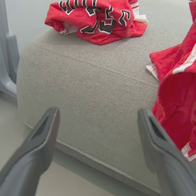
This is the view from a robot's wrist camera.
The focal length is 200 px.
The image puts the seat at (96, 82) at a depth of 35 cm.
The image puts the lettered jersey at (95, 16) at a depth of 36 cm.
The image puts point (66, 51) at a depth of 38 cm.
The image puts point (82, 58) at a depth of 36 cm.
